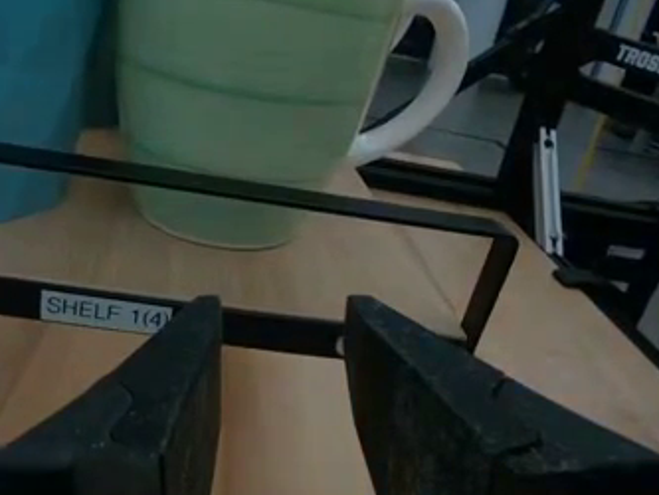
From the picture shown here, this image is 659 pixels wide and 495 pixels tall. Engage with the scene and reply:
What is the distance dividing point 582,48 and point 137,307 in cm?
75.2

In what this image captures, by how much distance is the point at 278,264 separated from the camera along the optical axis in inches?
7.36

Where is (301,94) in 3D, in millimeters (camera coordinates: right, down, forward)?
(-8, -43, 177)

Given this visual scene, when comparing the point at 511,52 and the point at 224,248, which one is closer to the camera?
the point at 224,248

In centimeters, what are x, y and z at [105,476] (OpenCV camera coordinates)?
(-1.5, 1.5, 4.2)

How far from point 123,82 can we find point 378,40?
0.08 metres

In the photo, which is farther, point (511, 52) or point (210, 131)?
point (511, 52)

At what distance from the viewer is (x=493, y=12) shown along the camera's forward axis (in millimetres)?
5043

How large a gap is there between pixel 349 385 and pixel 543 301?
0.54m

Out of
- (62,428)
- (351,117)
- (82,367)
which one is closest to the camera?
(62,428)

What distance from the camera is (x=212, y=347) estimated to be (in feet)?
0.28

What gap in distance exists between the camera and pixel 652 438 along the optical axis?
45.0cm

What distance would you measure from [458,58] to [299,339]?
126 mm

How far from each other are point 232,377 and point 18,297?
23.0cm

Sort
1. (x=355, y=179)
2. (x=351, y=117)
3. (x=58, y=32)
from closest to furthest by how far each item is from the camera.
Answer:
(x=58, y=32) < (x=351, y=117) < (x=355, y=179)

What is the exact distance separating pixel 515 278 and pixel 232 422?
14.82 inches

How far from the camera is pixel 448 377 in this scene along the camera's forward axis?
0.255 ft

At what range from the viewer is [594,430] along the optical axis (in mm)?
68

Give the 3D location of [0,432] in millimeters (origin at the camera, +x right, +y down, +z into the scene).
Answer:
(-155, 88, 287)

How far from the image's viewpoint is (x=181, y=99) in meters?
0.18

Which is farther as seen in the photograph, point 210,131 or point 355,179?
point 355,179

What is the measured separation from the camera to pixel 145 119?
0.19 meters

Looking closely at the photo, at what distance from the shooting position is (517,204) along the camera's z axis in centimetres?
81.3
